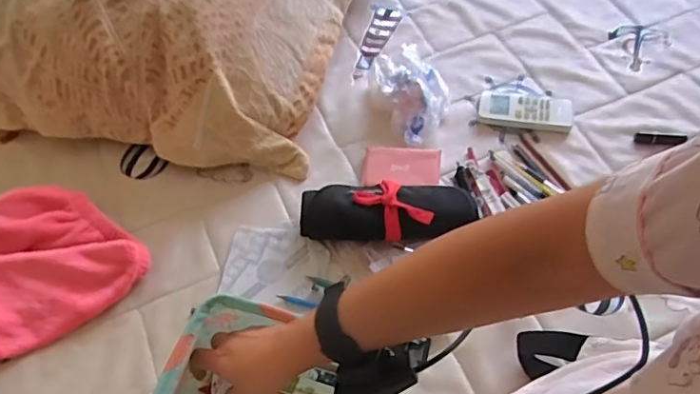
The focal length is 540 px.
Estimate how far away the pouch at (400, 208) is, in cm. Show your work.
Endpoints: (300, 212), (480, 213)
Physical size ~ 21.9 cm
Size in the image = sqrt((480 - 300)**2 + (213 - 212)**2) = 180 px
Distance = focal length * physical size / size in the image = 540 * 21.9 / 180 = 65.7 cm
